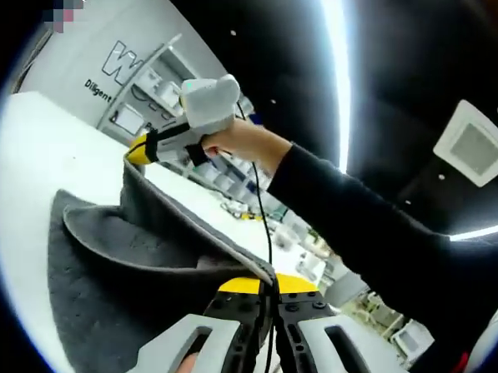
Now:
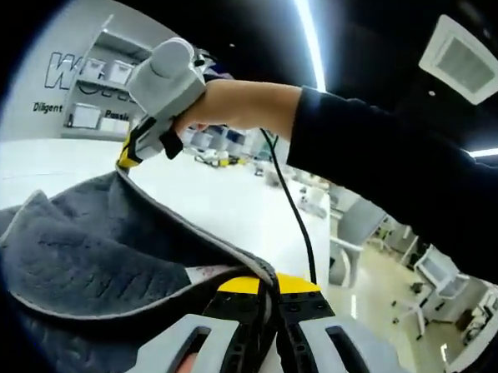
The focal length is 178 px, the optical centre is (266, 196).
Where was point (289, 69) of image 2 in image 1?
[319, 139]
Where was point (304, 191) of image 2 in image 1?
[303, 256]
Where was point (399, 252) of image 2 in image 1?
[383, 326]
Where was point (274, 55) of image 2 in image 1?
[307, 120]
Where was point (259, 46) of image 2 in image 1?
[296, 108]
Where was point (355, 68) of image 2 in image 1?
[377, 147]
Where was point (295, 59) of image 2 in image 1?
[326, 128]
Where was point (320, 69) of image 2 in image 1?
[346, 143]
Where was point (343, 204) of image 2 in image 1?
[336, 273]
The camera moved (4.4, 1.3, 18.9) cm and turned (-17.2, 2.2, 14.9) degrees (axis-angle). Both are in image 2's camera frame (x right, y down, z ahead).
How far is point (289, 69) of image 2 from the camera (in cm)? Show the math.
Match in image 1: (319, 139)
Lens distortion: too large to triangulate
Depth: about 298.5 cm
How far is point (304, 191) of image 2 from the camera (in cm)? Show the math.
Match in image 1: (303, 256)
Lens distortion: small
Corrected for the turn = (303, 256) rotated by (17.2, -2.2, -14.9) degrees = (301, 191)
Disparity in x = 301 - 304 = -3 px, too small to triangulate
Depth: about 111.6 cm
